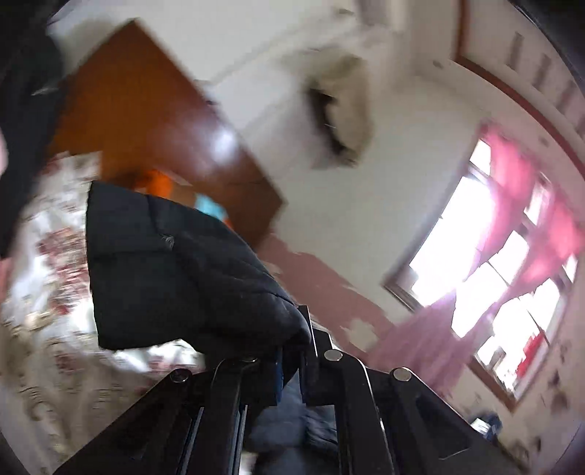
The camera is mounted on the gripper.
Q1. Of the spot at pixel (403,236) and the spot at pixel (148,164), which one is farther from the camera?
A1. the spot at pixel (403,236)

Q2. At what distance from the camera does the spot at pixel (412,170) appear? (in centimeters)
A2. 140 cm

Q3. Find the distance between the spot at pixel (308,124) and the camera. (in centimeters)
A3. 121 cm

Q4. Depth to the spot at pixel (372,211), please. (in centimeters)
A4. 143 cm

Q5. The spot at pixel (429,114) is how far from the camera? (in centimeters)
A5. 144 cm

